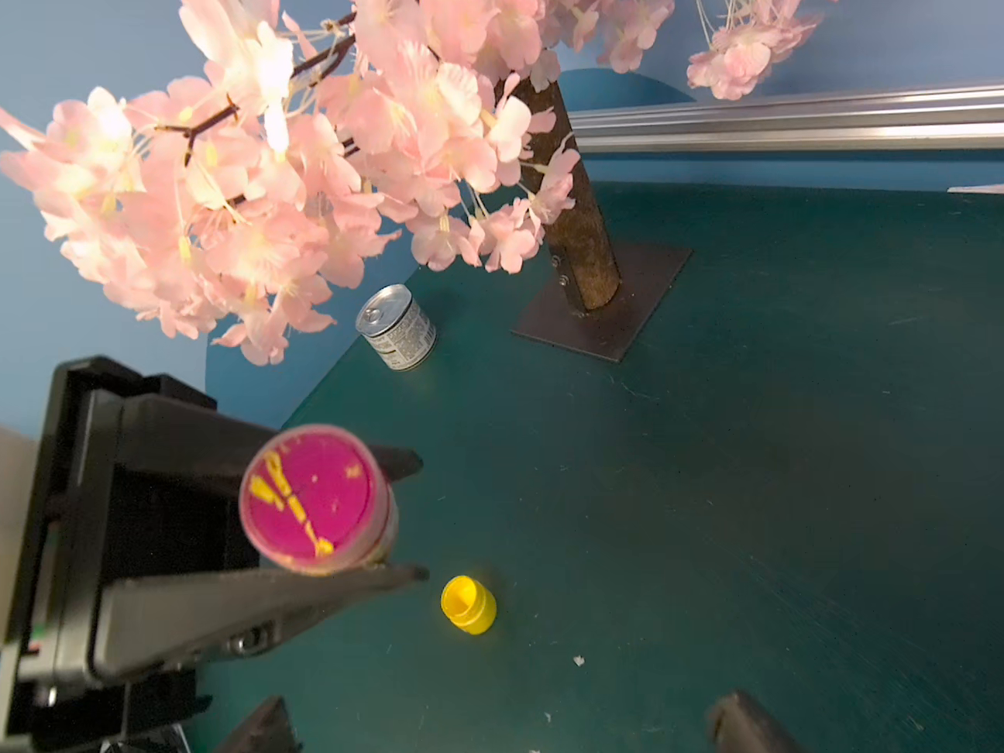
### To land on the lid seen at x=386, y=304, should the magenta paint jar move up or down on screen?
Up

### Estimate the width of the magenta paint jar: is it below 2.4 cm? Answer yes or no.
No

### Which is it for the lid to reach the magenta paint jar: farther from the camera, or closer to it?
Closer

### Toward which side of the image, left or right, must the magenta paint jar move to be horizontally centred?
Right

